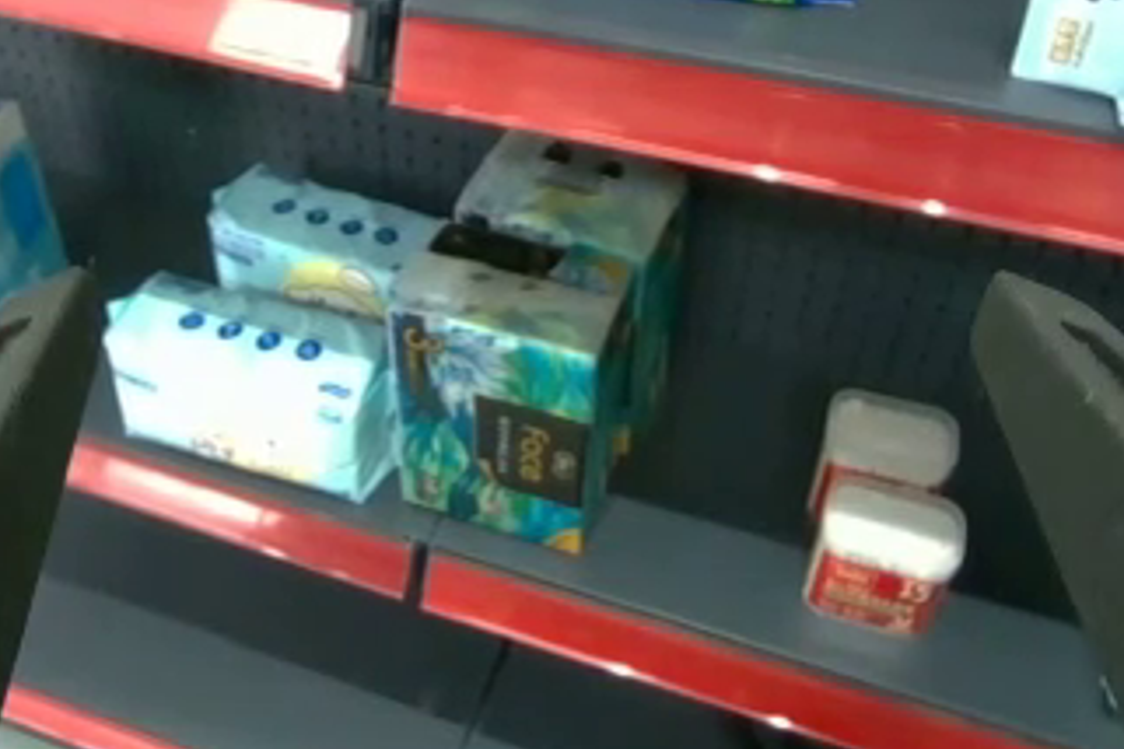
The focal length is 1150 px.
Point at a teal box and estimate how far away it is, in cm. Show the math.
Pixel: (509, 316)
Edge pixels: (397, 375), (616, 399)
Apparent size = sqrt((616 - 397)^2 + (399 - 375)^2) = 220 px
Physical size: about 13.5 cm
Distance from the camera = focal length * physical size / apparent size = 1150 * 13.5 / 220 = 70.6 cm
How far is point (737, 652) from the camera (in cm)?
72.7
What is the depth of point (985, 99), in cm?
45.6
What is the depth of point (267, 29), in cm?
53.7
